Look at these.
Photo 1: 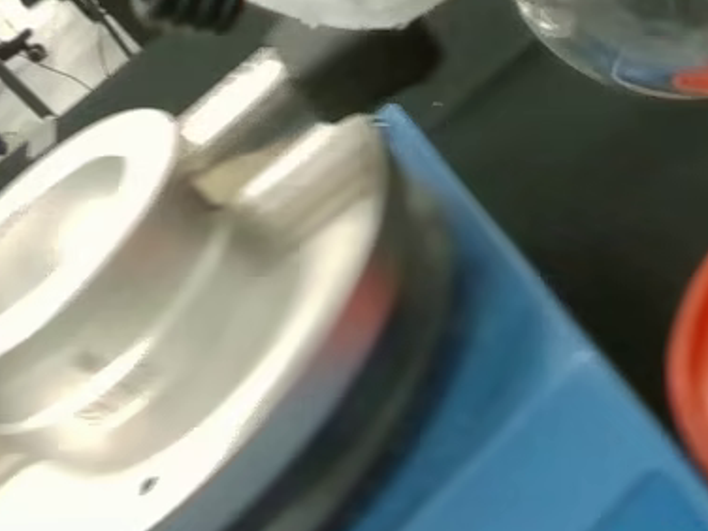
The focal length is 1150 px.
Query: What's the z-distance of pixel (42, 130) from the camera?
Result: 74.9 centimetres.
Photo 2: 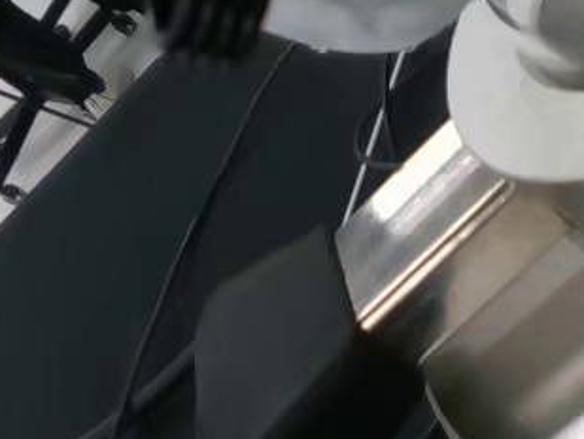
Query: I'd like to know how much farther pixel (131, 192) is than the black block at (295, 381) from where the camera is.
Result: 44.2 centimetres.
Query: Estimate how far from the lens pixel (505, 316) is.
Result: 16.5 centimetres.
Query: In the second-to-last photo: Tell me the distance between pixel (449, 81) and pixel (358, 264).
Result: 24.9 centimetres.
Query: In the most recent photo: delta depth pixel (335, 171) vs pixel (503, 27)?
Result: 28.6 centimetres.
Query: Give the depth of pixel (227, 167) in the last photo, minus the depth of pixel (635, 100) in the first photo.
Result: 15.4 centimetres.
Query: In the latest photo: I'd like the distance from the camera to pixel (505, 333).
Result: 16.6 centimetres.
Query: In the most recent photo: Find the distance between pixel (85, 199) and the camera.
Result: 64.8 centimetres.
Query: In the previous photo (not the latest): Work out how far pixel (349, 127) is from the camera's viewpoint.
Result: 24.8 centimetres.
